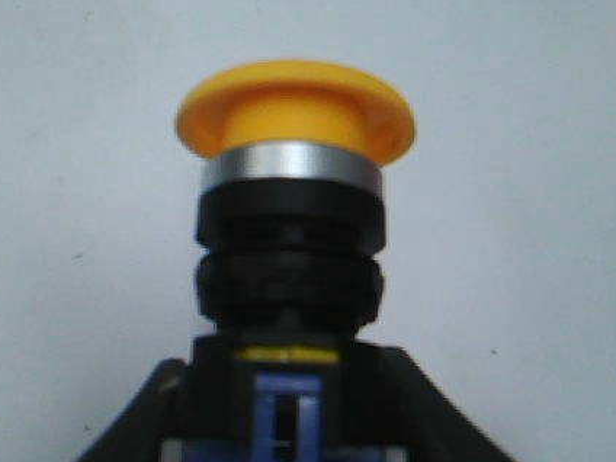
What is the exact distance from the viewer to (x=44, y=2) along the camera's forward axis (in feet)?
0.650

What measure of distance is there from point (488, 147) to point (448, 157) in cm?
1.3

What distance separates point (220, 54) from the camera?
0.206 m

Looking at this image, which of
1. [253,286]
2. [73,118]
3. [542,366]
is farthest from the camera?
[542,366]

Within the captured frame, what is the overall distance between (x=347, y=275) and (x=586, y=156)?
6.06 inches

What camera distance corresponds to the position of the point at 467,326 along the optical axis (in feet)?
0.712

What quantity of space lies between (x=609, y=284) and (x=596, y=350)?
2.1 cm

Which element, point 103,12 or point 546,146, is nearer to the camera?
point 103,12

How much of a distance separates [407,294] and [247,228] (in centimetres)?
12.2

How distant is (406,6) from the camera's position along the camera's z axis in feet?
0.714

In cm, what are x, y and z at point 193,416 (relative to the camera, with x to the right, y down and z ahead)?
(-1.5, 2.4, 9.2)

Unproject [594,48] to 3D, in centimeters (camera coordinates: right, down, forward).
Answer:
(9.0, -5.7, 22.9)

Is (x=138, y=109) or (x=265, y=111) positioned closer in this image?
(x=265, y=111)

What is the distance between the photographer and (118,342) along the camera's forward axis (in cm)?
19.7

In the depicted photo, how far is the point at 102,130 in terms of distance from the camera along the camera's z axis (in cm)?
19.9

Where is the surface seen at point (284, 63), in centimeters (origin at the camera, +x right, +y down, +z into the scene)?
(-0.3, -2.4, 10.0)

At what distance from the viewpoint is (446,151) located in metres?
0.218

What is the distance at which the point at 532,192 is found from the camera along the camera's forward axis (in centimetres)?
22.3

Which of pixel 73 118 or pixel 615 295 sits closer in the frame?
pixel 73 118

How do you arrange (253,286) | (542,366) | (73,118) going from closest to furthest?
(253,286)
(73,118)
(542,366)

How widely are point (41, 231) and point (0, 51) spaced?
0.051 meters

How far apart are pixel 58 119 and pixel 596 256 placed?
0.165 m

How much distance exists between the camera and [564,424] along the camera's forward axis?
221 millimetres
